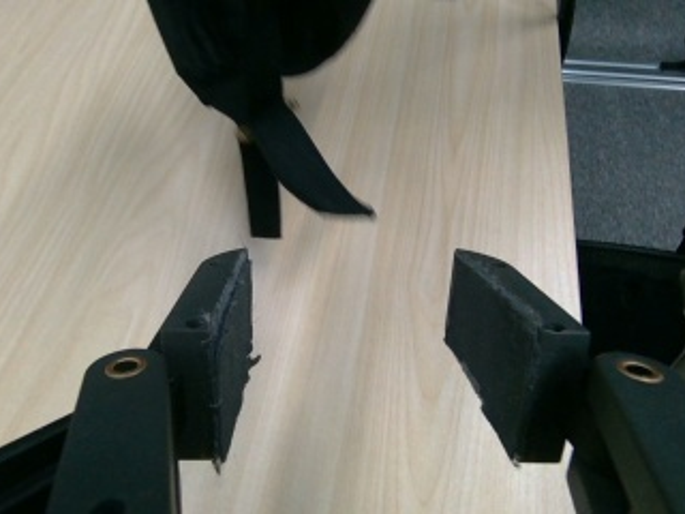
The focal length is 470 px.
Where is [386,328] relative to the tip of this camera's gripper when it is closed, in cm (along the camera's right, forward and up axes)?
(2.0, 12.5, -2.9)

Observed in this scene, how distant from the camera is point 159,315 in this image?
0.245 meters

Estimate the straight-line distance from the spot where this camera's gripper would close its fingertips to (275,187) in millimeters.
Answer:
119

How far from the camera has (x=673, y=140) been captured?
1.162 meters

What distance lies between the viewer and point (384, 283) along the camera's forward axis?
251 mm

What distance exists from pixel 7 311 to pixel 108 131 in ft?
0.457

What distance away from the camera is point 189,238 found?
10.59 inches

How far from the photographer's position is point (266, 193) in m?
0.222

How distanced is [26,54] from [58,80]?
0.053 m

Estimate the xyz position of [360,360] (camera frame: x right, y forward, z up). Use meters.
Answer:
(0.009, 0.231, -0.051)

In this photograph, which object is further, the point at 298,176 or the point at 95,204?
the point at 95,204

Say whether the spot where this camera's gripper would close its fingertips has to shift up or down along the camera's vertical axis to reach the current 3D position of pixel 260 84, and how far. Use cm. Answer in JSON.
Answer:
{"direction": "up", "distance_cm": 7.0}

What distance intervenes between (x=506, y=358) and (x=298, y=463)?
0.154 m

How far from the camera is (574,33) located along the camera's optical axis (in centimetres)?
136.4

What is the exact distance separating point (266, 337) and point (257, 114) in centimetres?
11.6

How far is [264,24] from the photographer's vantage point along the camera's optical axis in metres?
0.160

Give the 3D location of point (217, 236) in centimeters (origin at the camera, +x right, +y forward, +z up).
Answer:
(-7.4, 26.9, 1.2)

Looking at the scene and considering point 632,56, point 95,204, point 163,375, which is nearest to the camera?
point 163,375

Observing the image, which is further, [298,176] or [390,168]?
[390,168]

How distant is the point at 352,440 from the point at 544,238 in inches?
5.90

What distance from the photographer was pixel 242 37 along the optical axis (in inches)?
6.19

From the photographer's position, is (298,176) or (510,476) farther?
(510,476)

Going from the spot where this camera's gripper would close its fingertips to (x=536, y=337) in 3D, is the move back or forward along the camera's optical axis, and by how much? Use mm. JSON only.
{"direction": "back", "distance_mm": 40}

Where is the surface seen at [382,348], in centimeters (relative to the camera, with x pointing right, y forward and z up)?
(1.9, 23.4, -4.5)

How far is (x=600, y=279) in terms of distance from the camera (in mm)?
412

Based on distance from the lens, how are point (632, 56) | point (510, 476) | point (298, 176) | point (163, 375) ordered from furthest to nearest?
point (632, 56) → point (510, 476) → point (298, 176) → point (163, 375)

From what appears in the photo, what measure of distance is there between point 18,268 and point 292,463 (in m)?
0.198
